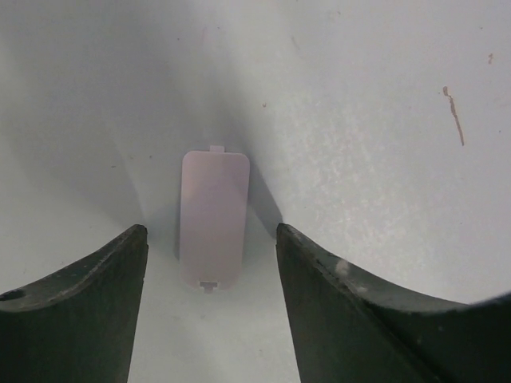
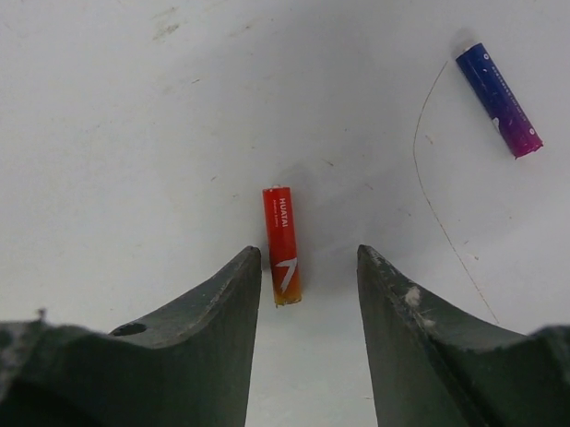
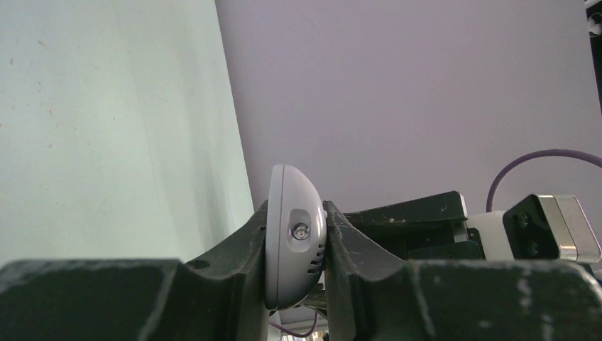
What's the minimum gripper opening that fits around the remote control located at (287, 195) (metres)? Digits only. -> 0.019
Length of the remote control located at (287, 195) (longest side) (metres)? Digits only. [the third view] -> 0.044
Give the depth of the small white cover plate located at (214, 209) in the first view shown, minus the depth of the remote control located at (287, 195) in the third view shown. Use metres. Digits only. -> 0.047
